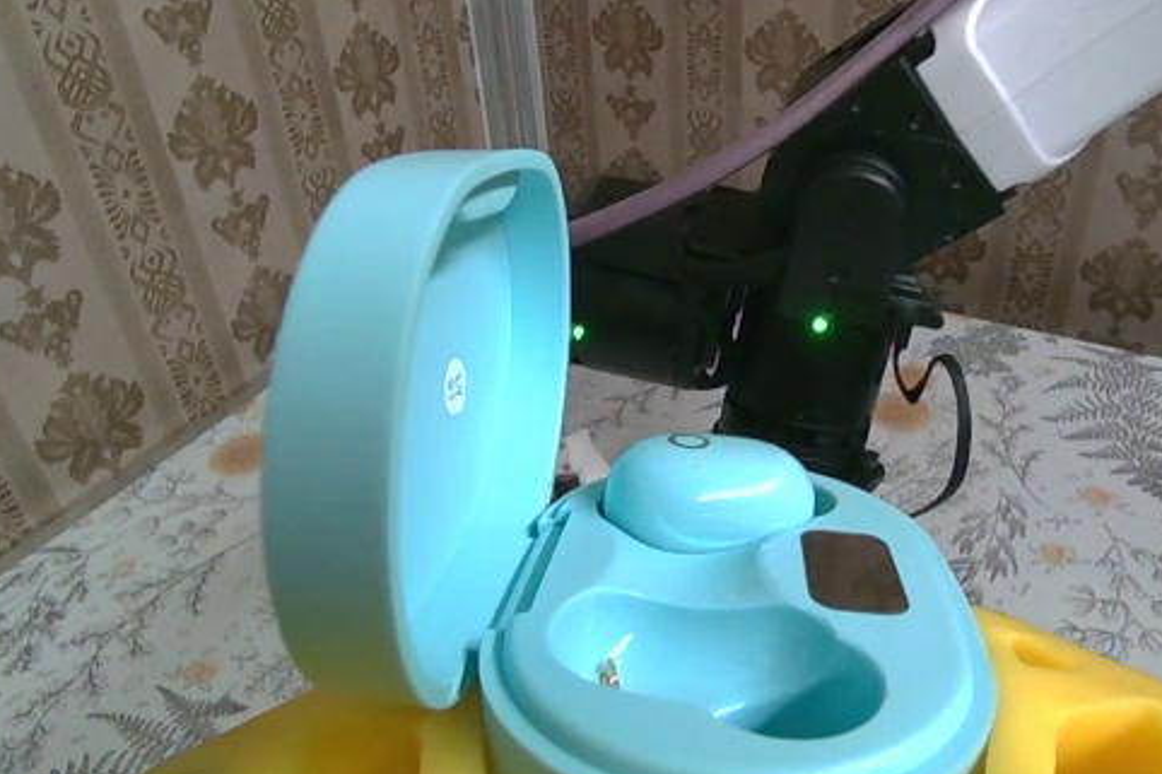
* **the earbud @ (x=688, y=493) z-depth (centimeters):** 9
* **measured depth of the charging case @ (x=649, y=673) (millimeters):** 73
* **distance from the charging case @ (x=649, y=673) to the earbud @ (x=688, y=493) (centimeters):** 2
